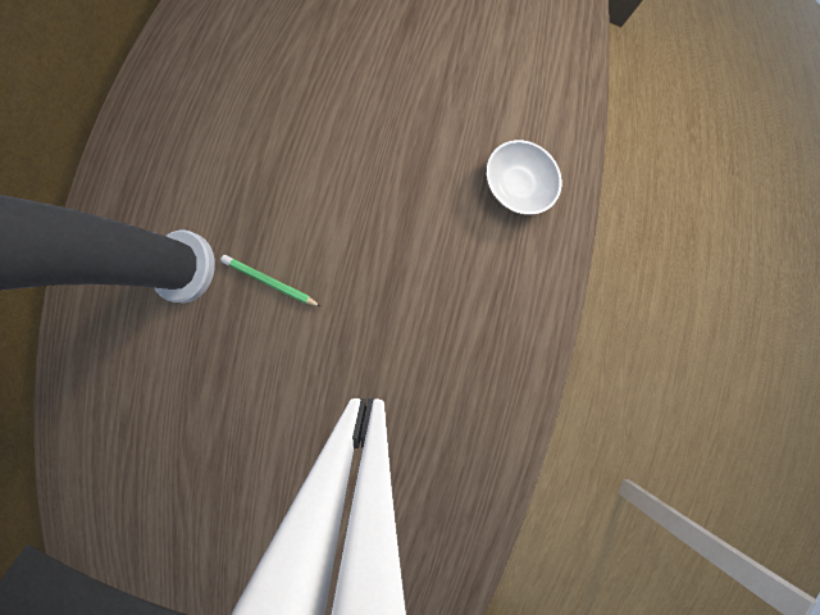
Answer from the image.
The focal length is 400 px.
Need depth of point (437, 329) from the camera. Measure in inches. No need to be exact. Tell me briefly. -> In camera coordinates, point (437, 329) has a depth of 18 inches.
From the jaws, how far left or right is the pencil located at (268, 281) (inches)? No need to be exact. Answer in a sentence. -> Compared with the fingertips, the pencil located at (268, 281) sits off to the side by 6 inches to the left.
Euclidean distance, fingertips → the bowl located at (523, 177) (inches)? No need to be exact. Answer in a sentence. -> The Euclidean distance from the gripper fingertips to the bowl located at (523, 177) is 16 inches.
